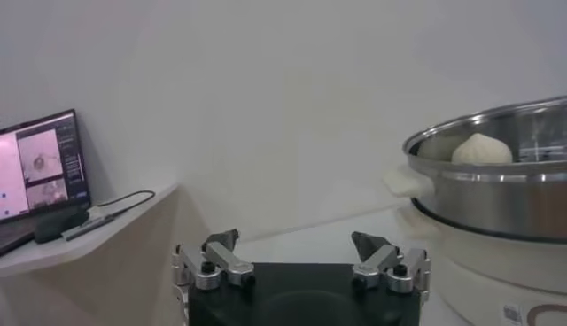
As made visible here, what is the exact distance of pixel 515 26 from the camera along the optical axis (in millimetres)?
619

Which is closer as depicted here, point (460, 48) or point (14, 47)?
point (460, 48)

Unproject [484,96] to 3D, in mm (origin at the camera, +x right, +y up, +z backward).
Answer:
(453, 162, -654)

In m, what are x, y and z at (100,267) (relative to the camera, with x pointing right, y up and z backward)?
(-0.537, -0.293, -0.850)

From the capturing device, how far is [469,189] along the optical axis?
0.283 m

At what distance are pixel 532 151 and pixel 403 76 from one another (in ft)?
1.014

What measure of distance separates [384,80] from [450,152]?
27.5 cm

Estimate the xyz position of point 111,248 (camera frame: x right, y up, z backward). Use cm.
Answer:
(-49.4, -23.1, -83.2)

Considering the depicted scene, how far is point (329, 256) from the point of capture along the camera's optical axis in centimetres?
60.0

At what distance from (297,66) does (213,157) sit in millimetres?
306

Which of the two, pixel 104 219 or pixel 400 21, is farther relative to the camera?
pixel 400 21

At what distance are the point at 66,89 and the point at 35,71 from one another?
0.314ft

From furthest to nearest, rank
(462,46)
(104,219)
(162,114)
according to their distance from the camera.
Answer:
(162,114) > (462,46) > (104,219)

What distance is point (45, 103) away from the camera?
0.775 metres

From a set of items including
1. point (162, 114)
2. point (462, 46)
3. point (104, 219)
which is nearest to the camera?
point (104, 219)

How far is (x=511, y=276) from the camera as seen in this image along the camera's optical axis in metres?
0.285

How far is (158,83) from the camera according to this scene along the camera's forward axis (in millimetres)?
731

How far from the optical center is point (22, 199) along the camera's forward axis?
2.525 ft

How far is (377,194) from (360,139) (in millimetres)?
144

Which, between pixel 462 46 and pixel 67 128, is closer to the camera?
pixel 462 46

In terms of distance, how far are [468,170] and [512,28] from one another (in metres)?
0.552

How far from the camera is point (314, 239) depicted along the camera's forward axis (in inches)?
26.78

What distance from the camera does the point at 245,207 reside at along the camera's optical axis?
76.6 centimetres
